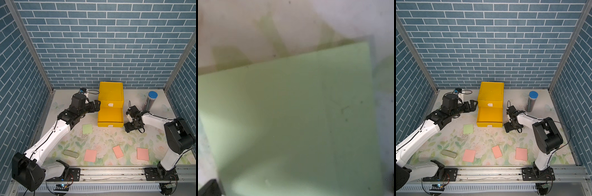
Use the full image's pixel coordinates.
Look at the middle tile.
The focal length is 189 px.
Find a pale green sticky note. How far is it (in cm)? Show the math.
Pixel: (293, 130)
Endpoints: (213, 156), (375, 123)
Apparent size = √((375 - 213)² + (156 - 123)²) = 165 px
Real size ≈ 8.0 cm
Depth = focal length · real size / apparent size = 189 · 8.0 / 165 = 9.2 cm
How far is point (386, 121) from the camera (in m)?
0.087
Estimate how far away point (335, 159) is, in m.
0.093
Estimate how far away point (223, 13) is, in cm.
7.8
